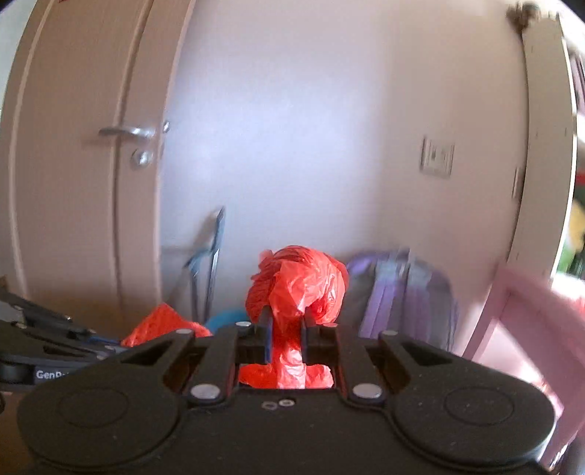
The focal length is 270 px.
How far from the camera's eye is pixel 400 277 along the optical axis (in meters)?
0.592

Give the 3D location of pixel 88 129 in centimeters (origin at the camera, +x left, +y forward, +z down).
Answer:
(56.2, 55.5, -30.8)

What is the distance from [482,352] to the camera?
0.590m

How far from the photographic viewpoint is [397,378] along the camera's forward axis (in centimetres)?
6.7

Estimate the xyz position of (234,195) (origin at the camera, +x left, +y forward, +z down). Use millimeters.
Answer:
(153, 701, -111)

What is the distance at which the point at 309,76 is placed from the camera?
601 mm

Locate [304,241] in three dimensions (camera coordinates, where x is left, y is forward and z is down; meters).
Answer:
(-0.031, 0.697, 0.011)

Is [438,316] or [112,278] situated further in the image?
[112,278]

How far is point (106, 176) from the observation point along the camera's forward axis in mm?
596

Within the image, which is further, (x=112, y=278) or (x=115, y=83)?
(x=112, y=278)

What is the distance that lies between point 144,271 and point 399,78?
0.840 m

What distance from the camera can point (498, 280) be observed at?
0.577 metres

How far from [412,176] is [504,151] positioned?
0.981ft

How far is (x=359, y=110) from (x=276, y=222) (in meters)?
0.353

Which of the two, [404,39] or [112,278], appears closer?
[404,39]

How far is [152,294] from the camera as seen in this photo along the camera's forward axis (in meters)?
0.684

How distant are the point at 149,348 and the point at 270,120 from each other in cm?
65.9

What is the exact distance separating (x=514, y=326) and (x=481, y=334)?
119mm

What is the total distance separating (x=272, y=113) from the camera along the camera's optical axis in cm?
63.9

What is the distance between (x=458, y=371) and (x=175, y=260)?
0.817 meters

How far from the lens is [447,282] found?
579mm
